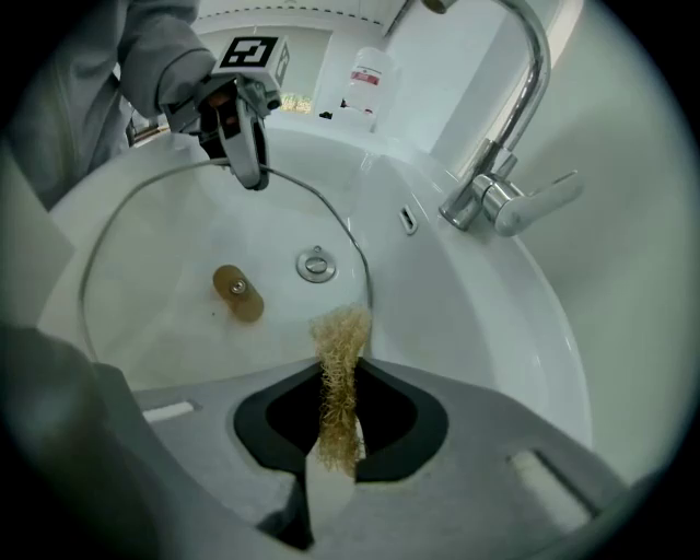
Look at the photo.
Operator: Estimate, in the real 3D scene, the distance from the knob at x=237, y=292 to the scrubber at x=339, y=366. In inches, please. Leave out the unit.
Robot: 5.0
Operator: What's the distance to the scrubber at x=339, y=366 from the camera position? In inches, please. Leave out the unit.
Robot: 3.5
Operator: Can you tell how far the spot at pixel x=350, y=277 is from the camera? In inches, please. Leave out the unit.
Robot: 10.3
Operator: What's the z-distance of the knob at x=237, y=292 from the camera? In inches, please. Leave out the unit.
Robot: 5.9
Operator: Looking at this photo, would you say the spot at pixel x=469, y=181 is nearer to the camera than the spot at pixel x=311, y=185?
Robot: Yep.
Operator: If you measured from the camera, how much farther would the spot at pixel x=268, y=136 be than the spot at pixel x=287, y=319? In inches, please. Leave out the unit.
Robot: 5.0
Operator: how much further back is the spot at pixel x=337, y=233 compared to the spot at pixel x=399, y=377
In inches, please. Leave out the unit.
Robot: 9.7
